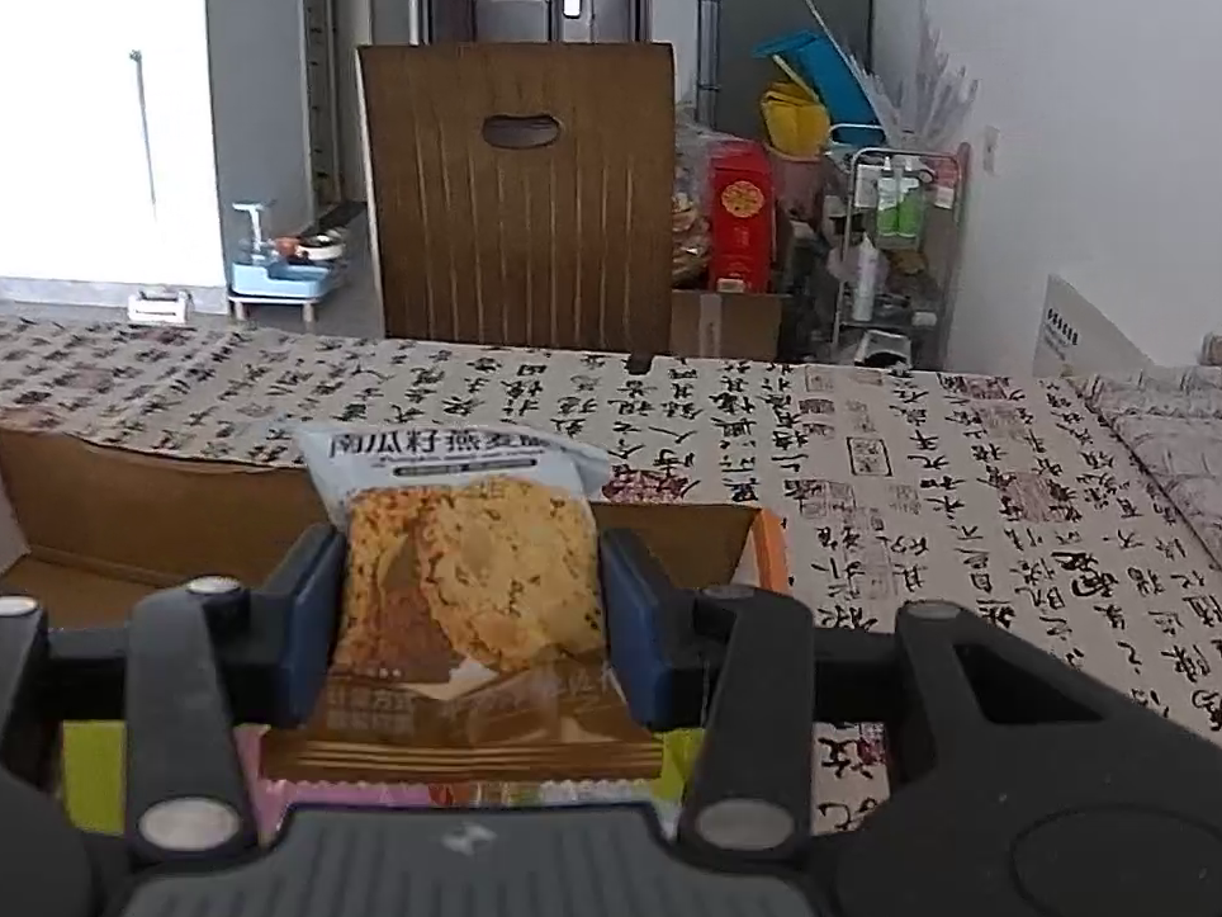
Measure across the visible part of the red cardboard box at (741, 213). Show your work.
True size ≈ 30.3 cm
Endpoints: (740, 291), (742, 140)
Apparent size = sqrt((742 - 740)^2 + (291 - 140)^2) = 151 px
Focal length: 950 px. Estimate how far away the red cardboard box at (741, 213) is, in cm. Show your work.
Distance from the camera = focal length * true size / apparent size = 950 * 30.3 / 151 = 190.6 cm
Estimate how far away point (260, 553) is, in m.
0.357
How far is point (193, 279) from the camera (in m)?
2.871
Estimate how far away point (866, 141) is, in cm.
229.8
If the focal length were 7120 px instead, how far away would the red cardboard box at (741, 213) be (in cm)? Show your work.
Distance from the camera = focal length * true size / apparent size = 7120 * 30.3 / 151 = 1428.7 cm
